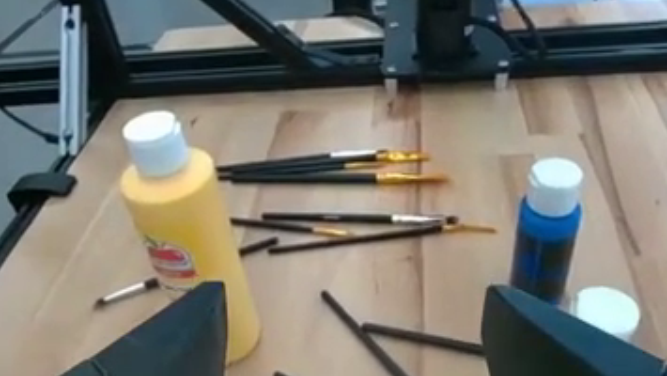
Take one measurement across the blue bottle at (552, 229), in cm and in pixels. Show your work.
Real span ≈ 3.1 cm
Opposite edges: (518, 222), (575, 234)
Apparent span = √((575 − 518)² + (234 − 222)²) = 58 px
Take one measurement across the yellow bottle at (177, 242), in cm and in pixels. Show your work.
Real span ≈ 4.5 cm
Opposite edges: (148, 254), (228, 222)
Apparent span = √((228 − 148)² + (254 − 222)²) = 86 px
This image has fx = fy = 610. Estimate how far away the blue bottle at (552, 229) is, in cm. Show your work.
Depth = focal length × real span ÷ apparent span = 610 × 3.1 ÷ 58 = 32.6 cm
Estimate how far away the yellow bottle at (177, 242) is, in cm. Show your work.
Depth = focal length × real span ÷ apparent span = 610 × 4.5 ÷ 86 = 31.9 cm
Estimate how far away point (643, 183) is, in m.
0.463
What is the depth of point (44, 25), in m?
3.129
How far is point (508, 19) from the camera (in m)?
0.671
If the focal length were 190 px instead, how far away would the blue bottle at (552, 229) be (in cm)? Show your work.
Depth = focal length × real span ÷ apparent span = 190 × 3.1 ÷ 58 = 10.2 cm
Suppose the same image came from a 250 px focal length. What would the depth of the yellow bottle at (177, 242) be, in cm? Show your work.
Depth = focal length × real span ÷ apparent span = 250 × 4.5 ÷ 86 = 13.1 cm
